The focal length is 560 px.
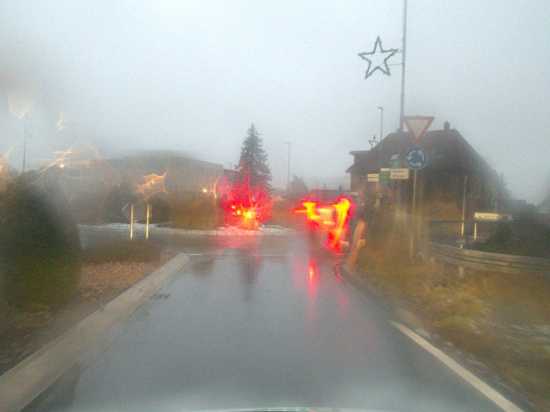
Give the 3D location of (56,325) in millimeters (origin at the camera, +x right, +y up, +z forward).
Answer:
(-2433, -1272, 6168)

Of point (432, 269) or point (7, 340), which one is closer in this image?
point (7, 340)

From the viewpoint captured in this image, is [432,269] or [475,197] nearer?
[432,269]

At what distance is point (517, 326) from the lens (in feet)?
25.1

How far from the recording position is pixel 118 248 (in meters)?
12.2

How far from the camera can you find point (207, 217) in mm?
24564

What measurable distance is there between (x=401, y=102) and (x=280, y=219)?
53.3 ft

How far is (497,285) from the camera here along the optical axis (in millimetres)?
8683

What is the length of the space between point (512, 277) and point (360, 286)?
2.73m

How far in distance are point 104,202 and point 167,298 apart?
1761 cm

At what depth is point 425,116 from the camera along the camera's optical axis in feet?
48.3

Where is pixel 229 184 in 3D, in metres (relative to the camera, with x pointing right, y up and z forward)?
(-6.25, 2.82, 75.88)

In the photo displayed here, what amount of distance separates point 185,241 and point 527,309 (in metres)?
18.0

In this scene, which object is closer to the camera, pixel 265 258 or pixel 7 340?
pixel 7 340

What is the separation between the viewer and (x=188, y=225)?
2452cm

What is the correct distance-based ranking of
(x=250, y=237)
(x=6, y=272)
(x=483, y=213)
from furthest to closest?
(x=483, y=213) → (x=250, y=237) → (x=6, y=272)

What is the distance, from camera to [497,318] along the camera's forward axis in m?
7.82

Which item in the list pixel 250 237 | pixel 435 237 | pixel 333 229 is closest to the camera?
pixel 435 237

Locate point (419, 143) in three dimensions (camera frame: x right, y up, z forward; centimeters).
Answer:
(384, 159, 1481)

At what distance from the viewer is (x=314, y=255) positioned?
70.0ft

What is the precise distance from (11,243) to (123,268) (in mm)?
4283

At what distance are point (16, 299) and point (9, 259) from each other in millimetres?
523

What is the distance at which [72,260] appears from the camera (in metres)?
7.03
